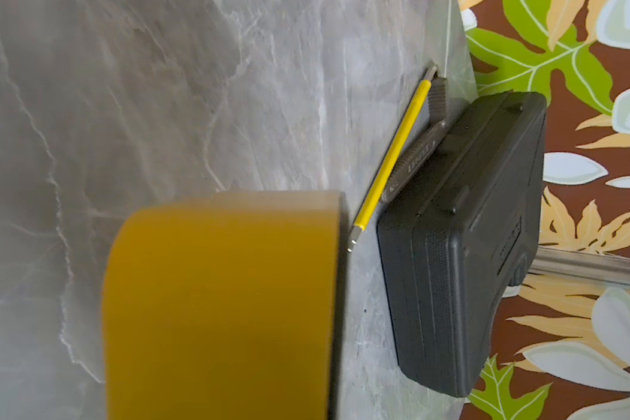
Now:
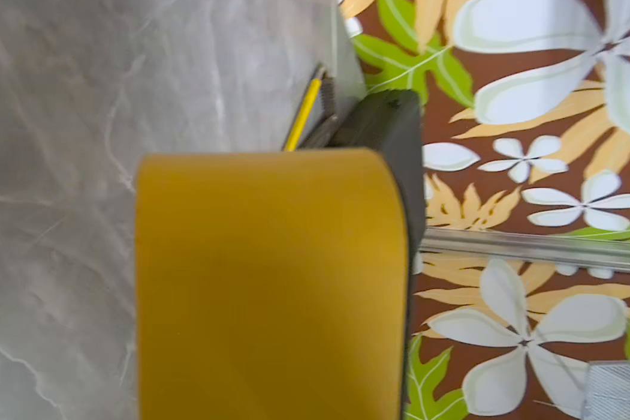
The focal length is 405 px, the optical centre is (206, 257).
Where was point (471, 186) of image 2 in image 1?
[592, 203]
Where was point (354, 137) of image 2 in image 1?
[466, 146]
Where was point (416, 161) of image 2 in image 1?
[536, 176]
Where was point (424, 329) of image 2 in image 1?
[518, 359]
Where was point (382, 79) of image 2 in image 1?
[496, 79]
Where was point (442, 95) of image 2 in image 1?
[571, 98]
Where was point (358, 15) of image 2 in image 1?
[474, 7]
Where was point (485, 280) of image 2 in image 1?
[598, 311]
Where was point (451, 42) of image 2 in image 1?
[592, 37]
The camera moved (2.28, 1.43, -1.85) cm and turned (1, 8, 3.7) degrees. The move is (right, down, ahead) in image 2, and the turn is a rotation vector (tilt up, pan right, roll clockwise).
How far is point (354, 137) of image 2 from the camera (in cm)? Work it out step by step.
Same point in image 1: (466, 146)
Lens distortion: small, but non-square pixels can throw off triangulation
Estimated depth ≈ 40.4 cm
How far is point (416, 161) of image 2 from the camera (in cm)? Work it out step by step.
Same point in image 1: (536, 176)
Lens distortion: small
Corrected for the turn = (536, 176) rotated by (-1, -8, -3.7) degrees = (445, 173)
Disparity in x = 445 - 416 = 29 px
Pixels from centre = 445 - 206 = 239 px
Depth = (focal length × move right - pixels from centre × move ahead) / disparity = (405 × 2.28 - 239 × (-1.85)) / 29 = (923.4 - (-442.15)) / 29 = 1365.55 / 29 = 47.1 cm
